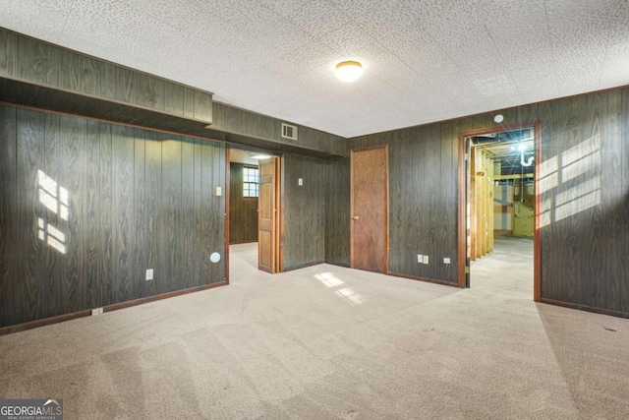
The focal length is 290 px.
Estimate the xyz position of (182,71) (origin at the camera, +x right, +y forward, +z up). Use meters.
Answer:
(-1.22, 2.70, 1.28)

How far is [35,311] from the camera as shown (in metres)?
2.75

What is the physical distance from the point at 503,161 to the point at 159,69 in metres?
10.6

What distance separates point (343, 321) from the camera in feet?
9.52

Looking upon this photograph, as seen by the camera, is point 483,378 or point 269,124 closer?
point 483,378

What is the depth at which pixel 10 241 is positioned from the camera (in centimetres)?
264

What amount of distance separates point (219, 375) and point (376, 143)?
4255mm

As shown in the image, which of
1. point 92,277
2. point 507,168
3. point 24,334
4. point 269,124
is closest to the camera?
point 24,334

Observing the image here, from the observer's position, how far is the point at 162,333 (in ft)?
8.54

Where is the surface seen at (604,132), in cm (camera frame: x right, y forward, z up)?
(315, 316, 84)

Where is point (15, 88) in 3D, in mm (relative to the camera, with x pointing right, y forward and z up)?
(-2335, 2275, 951)

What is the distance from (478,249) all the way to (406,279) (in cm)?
277

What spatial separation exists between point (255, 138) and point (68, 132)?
199 cm

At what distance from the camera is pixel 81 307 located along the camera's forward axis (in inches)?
118

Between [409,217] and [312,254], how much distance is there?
77.3 inches

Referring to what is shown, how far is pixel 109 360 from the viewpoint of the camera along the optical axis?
7.04 feet

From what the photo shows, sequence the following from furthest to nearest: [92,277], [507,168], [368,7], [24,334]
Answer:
[507,168] → [92,277] → [24,334] → [368,7]

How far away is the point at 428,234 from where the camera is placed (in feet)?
14.7

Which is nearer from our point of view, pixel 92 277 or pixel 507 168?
pixel 92 277

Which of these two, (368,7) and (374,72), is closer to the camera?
(368,7)

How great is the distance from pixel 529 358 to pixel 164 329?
3050mm

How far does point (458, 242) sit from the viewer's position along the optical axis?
165 inches

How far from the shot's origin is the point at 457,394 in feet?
5.81
